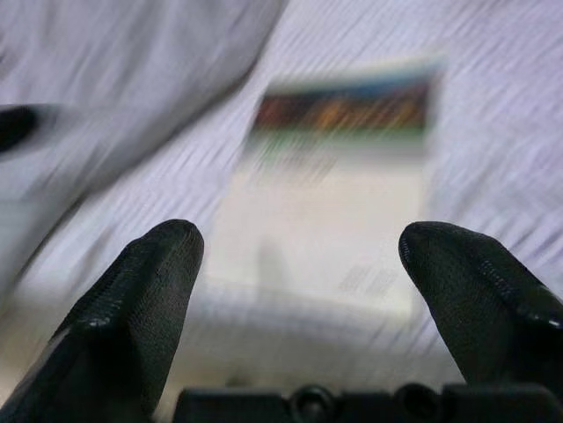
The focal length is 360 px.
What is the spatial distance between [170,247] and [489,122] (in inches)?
12.71

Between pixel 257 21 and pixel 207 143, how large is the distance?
19.8 cm

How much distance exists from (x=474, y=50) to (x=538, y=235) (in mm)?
208

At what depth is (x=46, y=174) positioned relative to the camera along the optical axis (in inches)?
15.02

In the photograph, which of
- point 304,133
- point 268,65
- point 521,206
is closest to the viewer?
point 521,206

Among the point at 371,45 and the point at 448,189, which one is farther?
the point at 371,45

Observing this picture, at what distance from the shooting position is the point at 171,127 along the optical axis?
426 mm

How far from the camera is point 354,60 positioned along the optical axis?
40.7cm

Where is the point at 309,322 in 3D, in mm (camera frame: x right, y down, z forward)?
(21, 89, 281)

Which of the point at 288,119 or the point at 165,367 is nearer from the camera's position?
the point at 165,367

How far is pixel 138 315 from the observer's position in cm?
6.3

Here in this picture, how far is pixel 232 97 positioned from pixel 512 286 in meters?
0.412

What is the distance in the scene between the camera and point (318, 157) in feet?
1.119

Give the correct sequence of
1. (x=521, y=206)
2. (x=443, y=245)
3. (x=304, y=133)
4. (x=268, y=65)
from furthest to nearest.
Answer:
(x=268, y=65) → (x=304, y=133) → (x=521, y=206) → (x=443, y=245)

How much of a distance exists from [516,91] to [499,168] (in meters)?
0.088

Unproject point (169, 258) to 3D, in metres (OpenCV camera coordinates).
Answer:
(-0.025, 0.011, 0.078)

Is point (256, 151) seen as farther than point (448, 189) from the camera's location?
Yes

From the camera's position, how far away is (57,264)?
0.385 metres

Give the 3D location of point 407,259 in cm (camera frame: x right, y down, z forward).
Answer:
(3.7, 1.5, 10.4)

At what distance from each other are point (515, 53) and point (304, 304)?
314 millimetres

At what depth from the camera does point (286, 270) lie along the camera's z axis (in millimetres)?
297

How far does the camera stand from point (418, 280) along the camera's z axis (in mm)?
99

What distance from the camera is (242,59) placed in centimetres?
44.5
